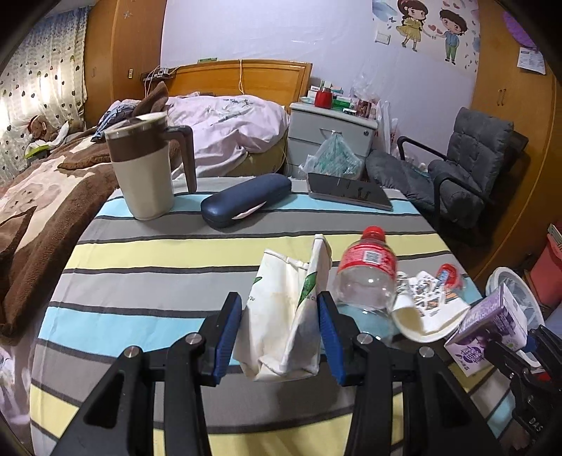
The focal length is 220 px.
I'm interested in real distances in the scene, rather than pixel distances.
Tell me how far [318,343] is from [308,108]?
3.123 feet

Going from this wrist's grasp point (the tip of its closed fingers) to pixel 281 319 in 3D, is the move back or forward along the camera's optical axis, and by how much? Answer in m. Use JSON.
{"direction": "back", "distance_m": 0.030}

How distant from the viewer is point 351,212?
326 millimetres

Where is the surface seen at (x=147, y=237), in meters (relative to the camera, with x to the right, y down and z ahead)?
(-0.162, -0.005, 0.234)

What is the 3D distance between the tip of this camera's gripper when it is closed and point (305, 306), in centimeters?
3.4

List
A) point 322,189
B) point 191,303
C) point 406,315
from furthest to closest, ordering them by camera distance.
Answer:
point 322,189 → point 191,303 → point 406,315

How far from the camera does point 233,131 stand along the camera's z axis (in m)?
0.70

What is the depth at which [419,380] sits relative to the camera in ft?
0.17

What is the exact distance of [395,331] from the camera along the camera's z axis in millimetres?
179

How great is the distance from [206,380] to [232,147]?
737mm

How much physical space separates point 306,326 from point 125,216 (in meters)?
0.30

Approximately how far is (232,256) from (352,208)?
0.21m

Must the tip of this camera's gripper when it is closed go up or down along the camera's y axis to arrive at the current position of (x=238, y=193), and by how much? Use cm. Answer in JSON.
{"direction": "up", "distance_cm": 10.0}

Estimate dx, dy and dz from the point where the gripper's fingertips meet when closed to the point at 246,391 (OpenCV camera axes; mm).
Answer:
(-23, 77, 2)

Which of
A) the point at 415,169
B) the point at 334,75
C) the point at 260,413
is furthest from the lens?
the point at 334,75

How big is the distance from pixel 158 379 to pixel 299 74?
4.660ft

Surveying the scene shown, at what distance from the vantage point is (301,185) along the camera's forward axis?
1.201ft

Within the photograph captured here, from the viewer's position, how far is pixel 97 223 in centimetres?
23.7

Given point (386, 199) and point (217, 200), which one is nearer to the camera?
point (217, 200)

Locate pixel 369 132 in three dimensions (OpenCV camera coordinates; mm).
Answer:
(391, -466, 779)

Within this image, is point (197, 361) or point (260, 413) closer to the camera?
point (197, 361)

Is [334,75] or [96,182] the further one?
[334,75]

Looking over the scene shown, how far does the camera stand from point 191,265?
21.6 cm

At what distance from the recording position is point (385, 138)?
0.98 metres

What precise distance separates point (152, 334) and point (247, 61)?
5.058 feet

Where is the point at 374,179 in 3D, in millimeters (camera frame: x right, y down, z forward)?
(301, -195, 607)

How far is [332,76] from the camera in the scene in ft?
3.31
